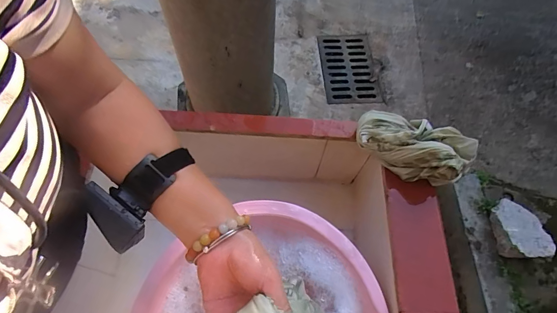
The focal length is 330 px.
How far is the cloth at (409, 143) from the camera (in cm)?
50.7
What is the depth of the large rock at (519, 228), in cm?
126.4
